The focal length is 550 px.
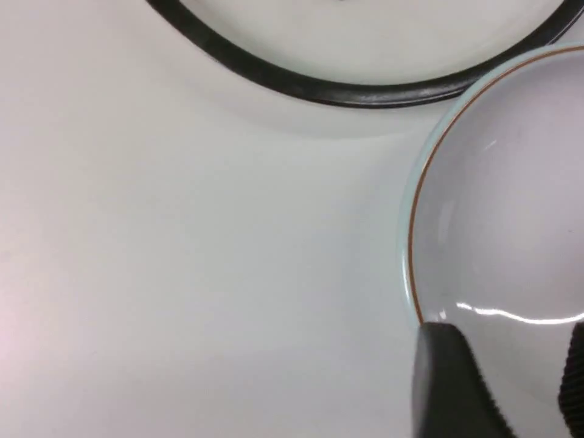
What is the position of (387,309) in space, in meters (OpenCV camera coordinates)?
(0.035, 0.033, 0.198)

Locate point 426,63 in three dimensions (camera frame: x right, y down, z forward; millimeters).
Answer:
(48, -56, 197)

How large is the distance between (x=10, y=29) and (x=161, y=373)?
0.13m

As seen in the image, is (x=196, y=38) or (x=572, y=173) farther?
(x=572, y=173)

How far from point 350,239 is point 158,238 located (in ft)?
0.22

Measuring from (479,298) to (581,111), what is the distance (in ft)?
0.27

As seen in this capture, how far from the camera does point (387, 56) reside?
7.80 inches

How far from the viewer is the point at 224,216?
0.20 m

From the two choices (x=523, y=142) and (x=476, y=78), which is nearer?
(x=476, y=78)

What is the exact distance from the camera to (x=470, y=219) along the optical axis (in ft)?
0.67

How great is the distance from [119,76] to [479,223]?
0.14 metres

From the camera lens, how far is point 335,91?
181mm

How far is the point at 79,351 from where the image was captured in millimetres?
188

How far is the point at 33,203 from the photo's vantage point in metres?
0.19

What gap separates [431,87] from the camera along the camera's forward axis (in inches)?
7.23

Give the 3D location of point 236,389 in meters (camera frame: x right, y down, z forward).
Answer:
(-0.019, 0.059, 0.191)

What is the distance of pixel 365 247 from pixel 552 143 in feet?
0.27

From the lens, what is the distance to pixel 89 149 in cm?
19.5

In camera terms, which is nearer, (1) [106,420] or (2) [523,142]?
(1) [106,420]

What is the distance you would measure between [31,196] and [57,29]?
0.197 feet

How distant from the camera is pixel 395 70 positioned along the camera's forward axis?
197 mm
